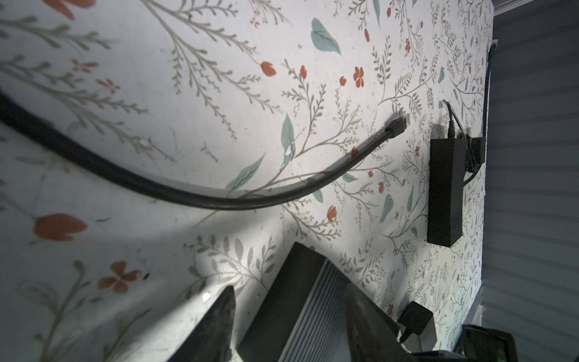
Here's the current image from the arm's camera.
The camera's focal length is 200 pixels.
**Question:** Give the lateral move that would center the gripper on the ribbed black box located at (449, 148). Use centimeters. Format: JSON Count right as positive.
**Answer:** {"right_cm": 21.7}

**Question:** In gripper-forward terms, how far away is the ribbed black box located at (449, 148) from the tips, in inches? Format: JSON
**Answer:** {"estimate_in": 7.7}

